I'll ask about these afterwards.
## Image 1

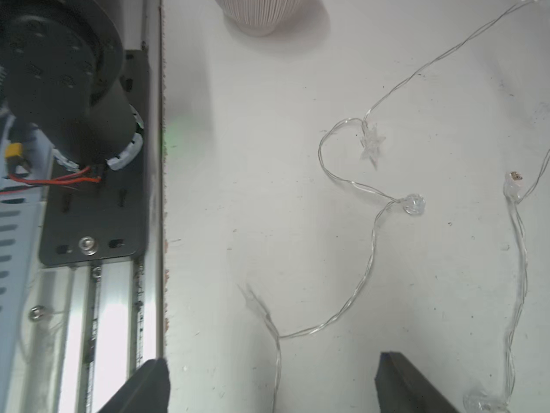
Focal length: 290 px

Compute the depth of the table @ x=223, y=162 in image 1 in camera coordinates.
around 24.9 cm
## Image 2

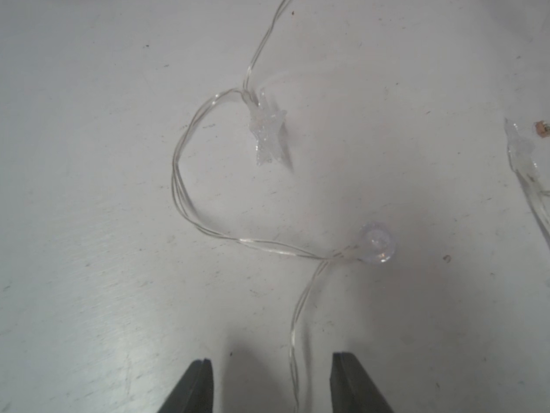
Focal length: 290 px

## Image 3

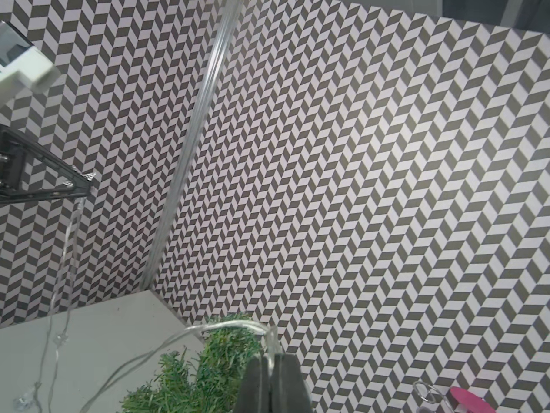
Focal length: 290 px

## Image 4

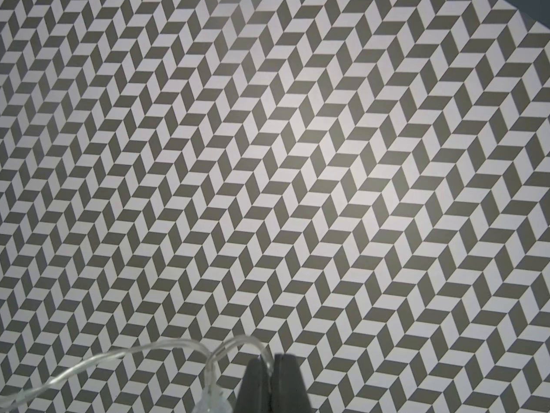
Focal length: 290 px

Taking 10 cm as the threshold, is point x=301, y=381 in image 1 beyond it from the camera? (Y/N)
Y
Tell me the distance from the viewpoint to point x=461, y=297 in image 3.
around 57.3 cm
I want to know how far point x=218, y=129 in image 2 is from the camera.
around 13.8 cm
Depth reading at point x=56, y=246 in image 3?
around 68.9 cm
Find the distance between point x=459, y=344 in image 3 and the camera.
around 57.0 cm
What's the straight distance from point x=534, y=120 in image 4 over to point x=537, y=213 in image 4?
around 9.8 cm
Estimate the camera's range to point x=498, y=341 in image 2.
around 12.6 cm
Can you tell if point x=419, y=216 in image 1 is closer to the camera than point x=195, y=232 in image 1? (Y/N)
N
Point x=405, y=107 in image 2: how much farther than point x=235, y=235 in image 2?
around 3.4 cm
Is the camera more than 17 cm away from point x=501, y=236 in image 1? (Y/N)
Y
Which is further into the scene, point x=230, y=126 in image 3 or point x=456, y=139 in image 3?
point x=230, y=126 in image 3
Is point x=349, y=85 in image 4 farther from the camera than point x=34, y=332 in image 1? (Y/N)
Y
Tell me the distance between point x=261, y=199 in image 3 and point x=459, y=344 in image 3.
around 49.1 cm
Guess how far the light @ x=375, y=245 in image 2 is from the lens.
around 13.2 cm
